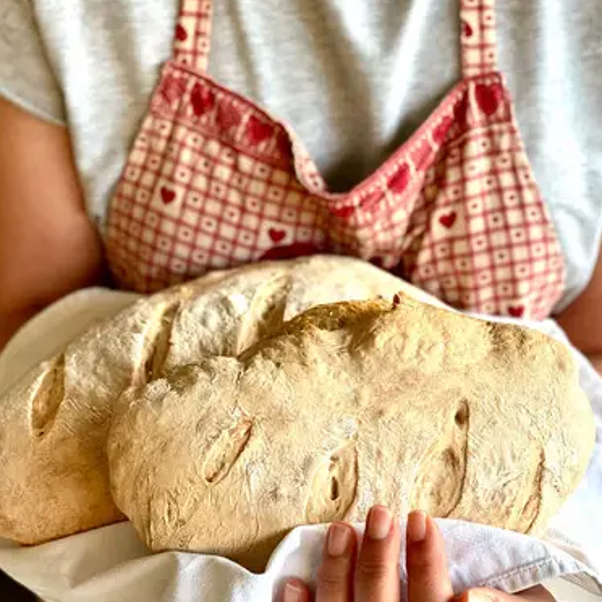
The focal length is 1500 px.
The estimated depth of the loaf of bread near (x=351, y=431) from the camera is 27.3 inches.
The estimated depth of the point at (x=334, y=26) from the camera is 34.0 inches.
The estimated depth of the point at (x=554, y=105) from the camera is 33.9 inches.
The estimated depth of the point at (x=565, y=271) from the camera is 35.3 inches.
